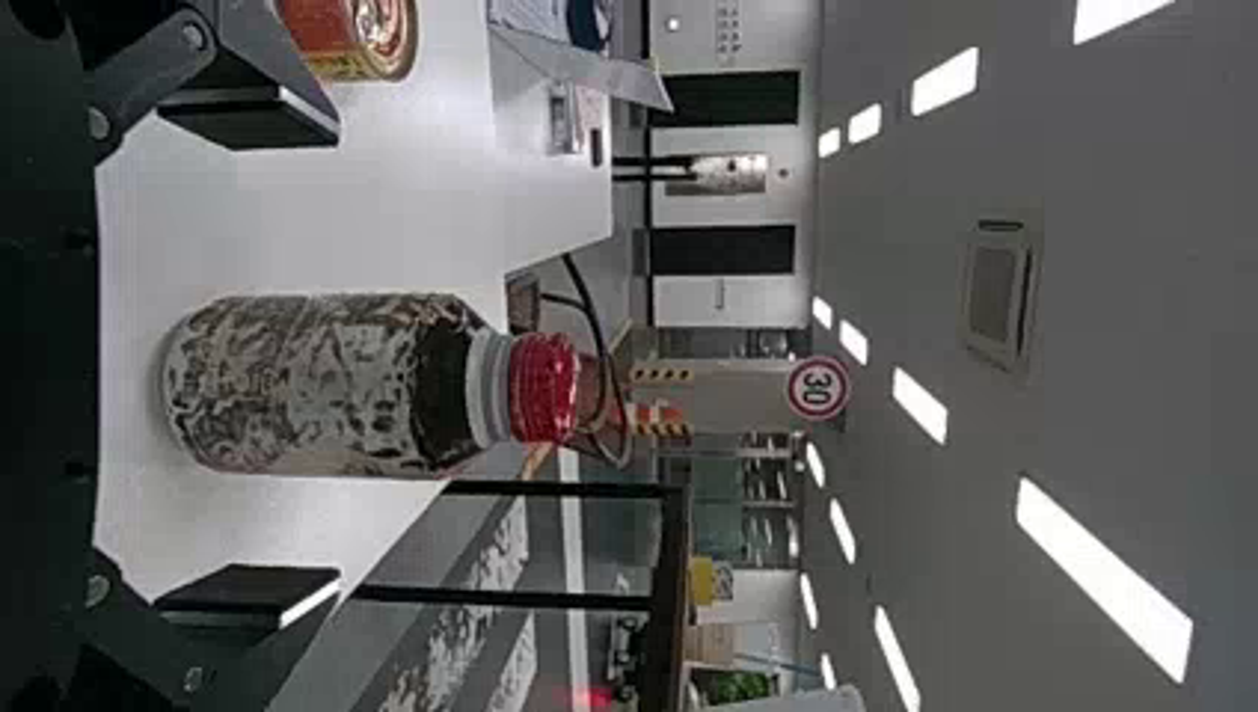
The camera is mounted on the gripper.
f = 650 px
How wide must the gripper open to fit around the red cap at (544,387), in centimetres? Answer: approx. 2.3cm
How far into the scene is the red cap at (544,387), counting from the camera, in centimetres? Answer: approx. 21.6cm
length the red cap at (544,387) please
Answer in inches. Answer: approx. 1.5in
